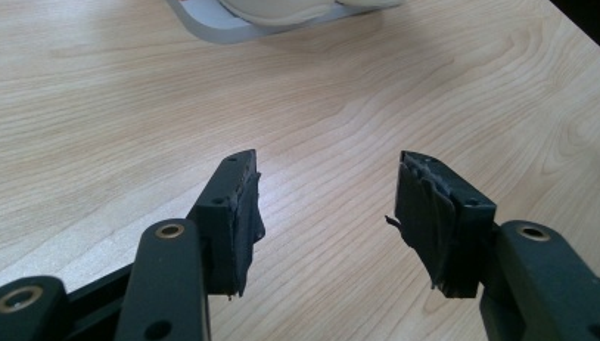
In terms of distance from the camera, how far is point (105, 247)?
0.135 metres

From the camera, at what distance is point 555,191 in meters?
0.268

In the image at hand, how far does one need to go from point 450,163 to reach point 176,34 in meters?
0.212

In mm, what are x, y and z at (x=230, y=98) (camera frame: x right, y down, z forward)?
(-43, -44, 196)

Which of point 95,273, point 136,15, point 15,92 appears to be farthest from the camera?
point 136,15

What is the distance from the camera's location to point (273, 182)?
7.05 inches

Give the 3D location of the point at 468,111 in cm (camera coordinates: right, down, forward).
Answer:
(14.6, -5.1, 27.8)

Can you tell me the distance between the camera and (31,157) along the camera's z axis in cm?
14.2

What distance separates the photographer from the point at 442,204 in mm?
80

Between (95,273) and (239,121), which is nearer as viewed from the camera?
(95,273)

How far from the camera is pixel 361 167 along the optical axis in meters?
0.207

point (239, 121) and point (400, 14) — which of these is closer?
point (239, 121)

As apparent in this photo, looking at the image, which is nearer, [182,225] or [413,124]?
[182,225]

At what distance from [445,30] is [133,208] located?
1.114 ft

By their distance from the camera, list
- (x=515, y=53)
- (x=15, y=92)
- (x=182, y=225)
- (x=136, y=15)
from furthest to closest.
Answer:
(x=515, y=53)
(x=136, y=15)
(x=15, y=92)
(x=182, y=225)

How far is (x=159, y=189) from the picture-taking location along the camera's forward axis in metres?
0.155

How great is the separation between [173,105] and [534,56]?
1.356 feet

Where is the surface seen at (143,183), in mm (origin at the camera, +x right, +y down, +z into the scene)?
(-76, 6, 154)

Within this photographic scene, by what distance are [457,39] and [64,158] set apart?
35.7cm

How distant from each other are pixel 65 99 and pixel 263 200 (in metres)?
0.113

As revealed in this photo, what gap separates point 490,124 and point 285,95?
0.619 ft

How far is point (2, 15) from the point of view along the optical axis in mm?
170

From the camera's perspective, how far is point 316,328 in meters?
0.150
